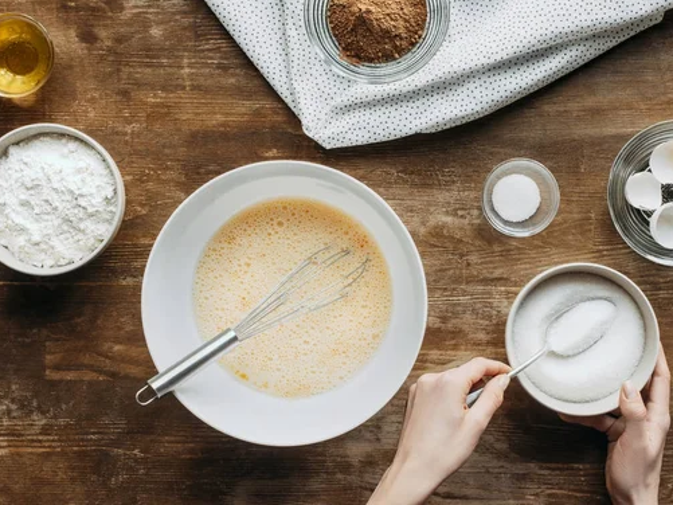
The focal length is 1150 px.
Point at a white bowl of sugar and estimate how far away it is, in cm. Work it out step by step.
Pixel: (602, 357)
Edges: (532, 280), (637, 387)
Size in the image = √((637 − 532)² + (387 − 280)²) = 150 px
True size ≈ 13.0 cm
Depth = focal length × true size / size in the image = 1150 × 13.0 / 150 = 99.7 cm
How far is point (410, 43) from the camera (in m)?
1.001
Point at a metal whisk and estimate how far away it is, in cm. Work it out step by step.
Pixel: (263, 316)
Edges: (137, 399), (368, 259)
Size in the image = √((368 − 137)² + (399 − 259)²) = 270 px
True size ≈ 23.8 cm
Depth = focal length × true size / size in the image = 1150 × 23.8 / 270 = 101.4 cm
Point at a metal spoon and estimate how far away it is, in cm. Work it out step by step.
Pixel: (568, 341)
Edges: (466, 403), (614, 304)
Size in the image = √((614 − 466)² + (403 − 304)²) = 178 px
True size ≈ 15.4 cm
Depth = focal length × true size / size in the image = 1150 × 15.4 / 178 = 99.5 cm
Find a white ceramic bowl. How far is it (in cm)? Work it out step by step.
Pixel: (215, 379)
Edges: (196, 191), (363, 422)
Size in the image = √((363 − 196)² + (422 − 191)²) = 285 px
True size ≈ 24.7 cm
Depth = focal length × true size / size in the image = 1150 × 24.7 / 285 = 99.7 cm
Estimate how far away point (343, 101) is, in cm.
101.3
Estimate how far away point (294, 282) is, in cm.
101.7
